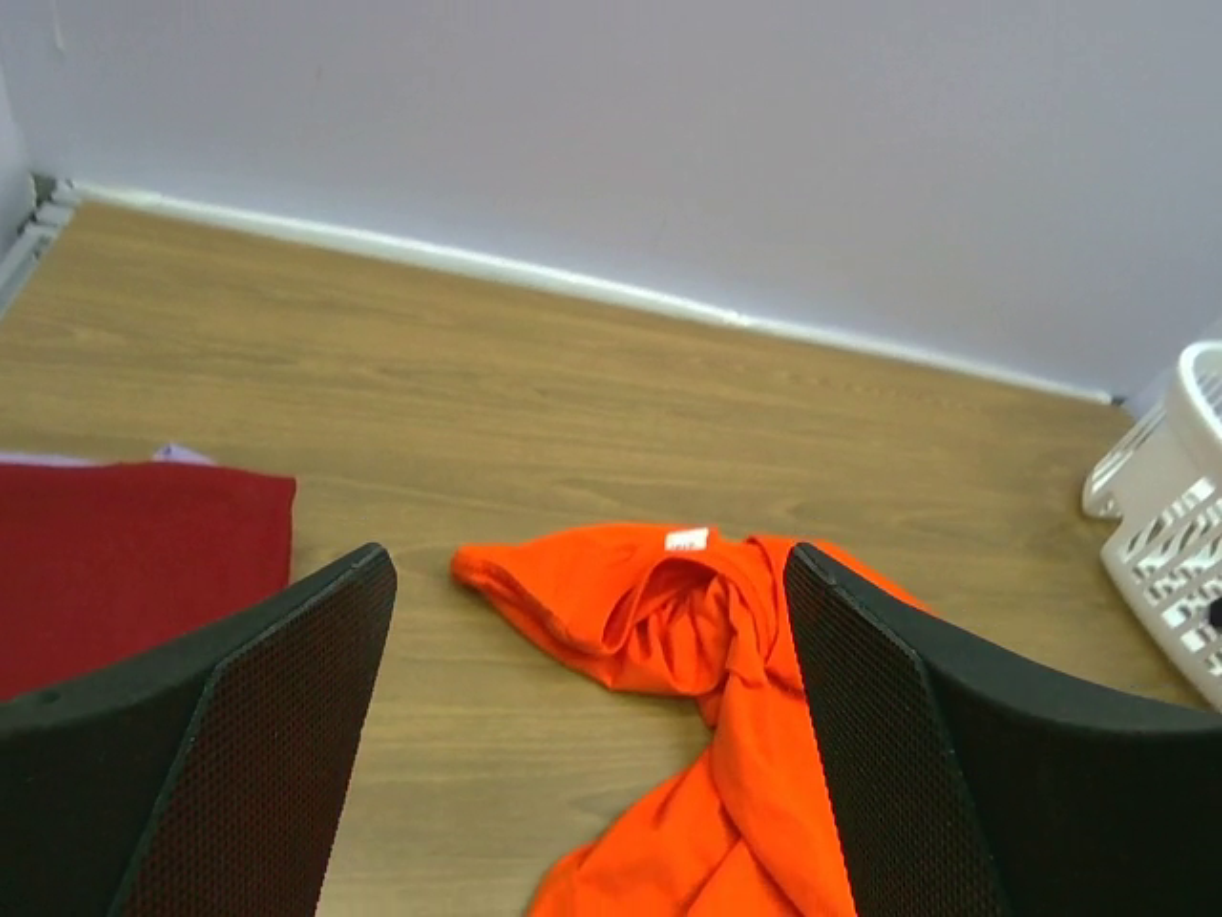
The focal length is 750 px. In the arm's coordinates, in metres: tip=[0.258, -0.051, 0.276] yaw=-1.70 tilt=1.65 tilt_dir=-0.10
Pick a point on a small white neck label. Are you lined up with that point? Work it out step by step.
Small white neck label: at (694, 539)
Spot straight below the gripper: (418, 909)
Error right in the image: about 0.129 m
Error up in the image: about 0.208 m
Image right, in the arm's axes = (cos(yaw), sin(yaw)) = (cos(-1.70), sin(-1.70)) = (-0.129, -0.992)
Image up, in the arm's axes = (-sin(yaw), cos(yaw)) = (0.992, -0.129)
Move = error right * image right + error up * image up = 0.129 * (-0.129, -0.992) + 0.208 * (0.992, -0.129) = (0.190, -0.155) m
Target = tip + move = (0.258, -0.051) + (0.190, -0.155) = (0.448, -0.206) m
Distance to move = sqrt(0.190^2 + (-0.155)^2) = 0.245 m
Lined up (within 0.02 m)? 0.245 >= 0.02, so no
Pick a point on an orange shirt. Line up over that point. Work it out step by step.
Orange shirt: at (655, 610)
Spot straight below the gripper: (418, 909)
Error right in the image: about 0.107 m
Error up in the image: about 0.161 m
Image right, in the arm's axes = (cos(yaw), sin(yaw)) = (cos(-1.70), sin(-1.70)) = (-0.129, -0.992)
Image up, in the arm's axes = (-sin(yaw), cos(yaw)) = (0.992, -0.129)
Move = error right * image right + error up * image up = 0.107 * (-0.129, -0.992) + 0.161 * (0.992, -0.129) = (0.146, -0.127) m
Target = tip + move = (0.258, -0.051) + (0.146, -0.127) = (0.404, -0.178) m
Distance to move = sqrt(0.146^2 + (-0.127)^2) = 0.194 m
Lined up already (within 0.02 m)? 0.194 >= 0.02, so no
